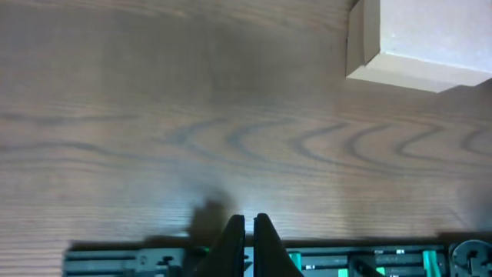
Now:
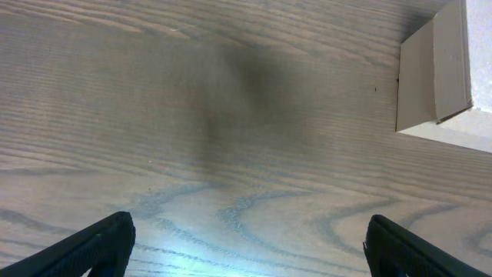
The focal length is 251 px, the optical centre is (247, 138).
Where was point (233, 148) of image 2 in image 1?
[231, 94]
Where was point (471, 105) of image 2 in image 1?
[379, 50]
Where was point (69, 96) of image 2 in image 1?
[111, 65]
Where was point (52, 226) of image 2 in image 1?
[114, 152]
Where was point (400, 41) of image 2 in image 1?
[348, 10]
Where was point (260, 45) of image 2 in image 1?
[245, 20]
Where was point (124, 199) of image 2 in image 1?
[160, 132]
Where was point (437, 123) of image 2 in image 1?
[365, 65]
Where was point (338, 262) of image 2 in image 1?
[307, 166]
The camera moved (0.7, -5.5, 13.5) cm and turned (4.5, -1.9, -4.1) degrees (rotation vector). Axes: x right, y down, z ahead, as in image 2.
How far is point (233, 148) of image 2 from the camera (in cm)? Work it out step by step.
In image 1: (231, 94)
Lens distortion: small
Without the rotation = (231, 94) rotated by (-4.5, 1.9, 4.1) degrees = (242, 113)
Shift in y = 113 - 148 = -35 px
Pixels from centre = 113 - 138 = -25 px
Depth = (focal length * move down - pixels from centre * move ahead) / shift = (251 * (-5.5) - (-25) * 13.5) / (-35) = (-1380.5 - (-337.5)) / (-35) = -1043 / (-35) = 29.8 cm
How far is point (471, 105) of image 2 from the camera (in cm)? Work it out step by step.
In image 1: (379, 50)
Lens distortion: small
Without the rotation = (379, 50) rotated by (-4.5, 1.9, 4.1) degrees = (392, 80)
Shift in x = 392 - 471 = -79 px
Pixels from centre = 392 - 247 = 145 px
Depth = (focal length * move right - pixels from centre * move ahead) / shift = (251 * 0.7 - 145 * 13.5) / (-79) = (175.7 - 1957.5) / (-79) = -1781.8 / (-79) = 22.6 cm
